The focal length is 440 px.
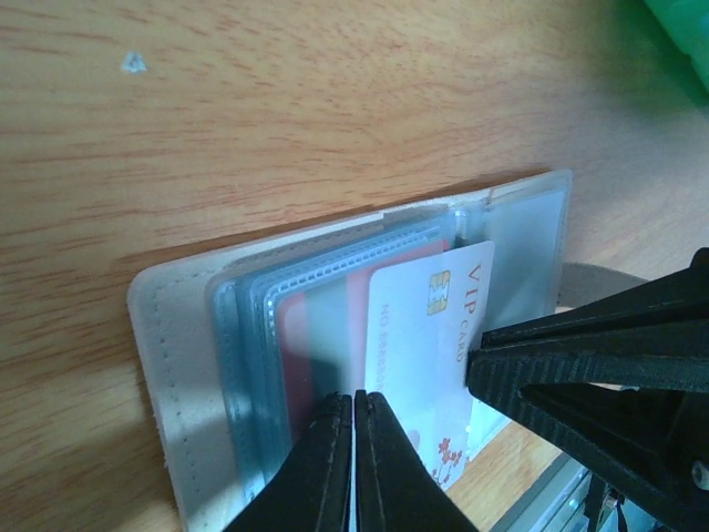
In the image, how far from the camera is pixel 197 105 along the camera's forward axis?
0.235 feet

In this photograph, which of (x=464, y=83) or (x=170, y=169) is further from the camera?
(x=464, y=83)

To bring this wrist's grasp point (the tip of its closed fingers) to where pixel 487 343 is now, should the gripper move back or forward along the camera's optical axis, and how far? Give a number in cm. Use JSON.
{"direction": "forward", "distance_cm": 4.6}

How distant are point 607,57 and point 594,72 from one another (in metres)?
0.013

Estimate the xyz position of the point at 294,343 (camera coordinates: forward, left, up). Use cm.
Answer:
(8.4, 1.1, -1.6)

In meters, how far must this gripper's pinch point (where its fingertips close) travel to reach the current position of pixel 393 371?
0.018

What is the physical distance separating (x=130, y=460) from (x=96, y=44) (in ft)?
0.228

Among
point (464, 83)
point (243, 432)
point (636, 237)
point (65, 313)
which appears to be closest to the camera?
point (65, 313)

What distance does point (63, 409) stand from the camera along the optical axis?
0.069 m

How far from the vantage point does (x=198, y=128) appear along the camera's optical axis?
73mm

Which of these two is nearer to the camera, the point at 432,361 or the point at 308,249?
the point at 308,249

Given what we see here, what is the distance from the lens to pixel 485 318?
14.0cm

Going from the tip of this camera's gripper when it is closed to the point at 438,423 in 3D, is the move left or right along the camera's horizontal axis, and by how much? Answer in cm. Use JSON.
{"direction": "right", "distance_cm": 2.6}

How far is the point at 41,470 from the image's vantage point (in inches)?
2.72

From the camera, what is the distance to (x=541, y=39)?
136mm

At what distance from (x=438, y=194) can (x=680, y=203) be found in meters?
0.293

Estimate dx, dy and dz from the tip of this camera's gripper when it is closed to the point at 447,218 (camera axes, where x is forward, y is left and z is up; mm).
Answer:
(20, -25, 45)

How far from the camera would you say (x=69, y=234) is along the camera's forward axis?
0.064 metres

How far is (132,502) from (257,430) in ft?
0.084

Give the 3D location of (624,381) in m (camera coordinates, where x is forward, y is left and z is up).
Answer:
(0.113, -0.072, -0.031)

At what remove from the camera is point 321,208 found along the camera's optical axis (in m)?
0.094

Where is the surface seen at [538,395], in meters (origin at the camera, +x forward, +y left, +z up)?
(0.134, -0.058, -0.041)

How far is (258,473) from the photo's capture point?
93mm

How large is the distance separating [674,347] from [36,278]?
13.7 cm

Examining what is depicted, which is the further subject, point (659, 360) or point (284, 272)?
point (659, 360)

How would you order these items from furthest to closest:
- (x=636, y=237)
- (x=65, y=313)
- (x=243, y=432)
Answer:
(x=636, y=237) > (x=243, y=432) > (x=65, y=313)
